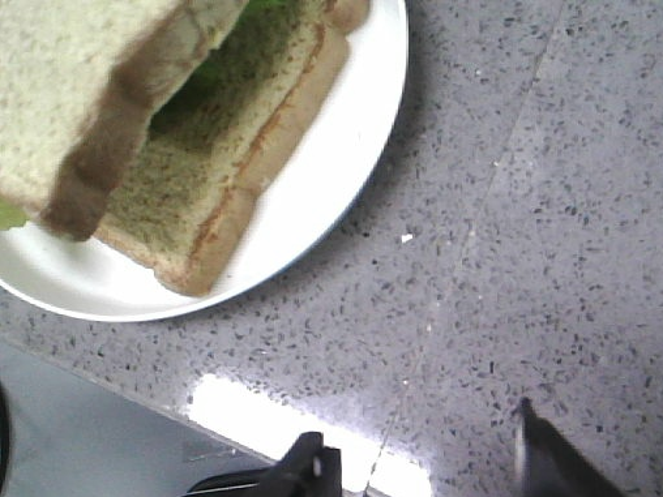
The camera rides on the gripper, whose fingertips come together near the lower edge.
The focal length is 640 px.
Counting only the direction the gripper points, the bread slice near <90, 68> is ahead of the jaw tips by 8.5 cm.
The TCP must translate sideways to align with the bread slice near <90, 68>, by 9.0 cm left.
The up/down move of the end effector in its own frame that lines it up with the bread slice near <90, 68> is 6.7 cm up.
